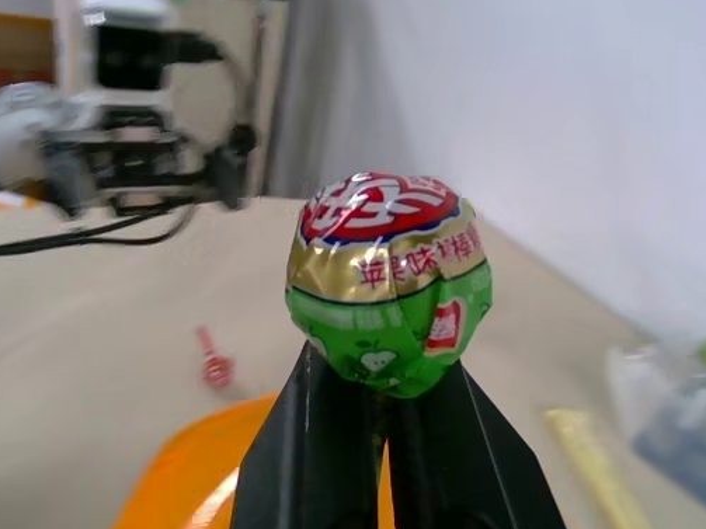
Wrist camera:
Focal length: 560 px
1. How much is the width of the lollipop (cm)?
The lollipop is approximately 2.6 cm in width.
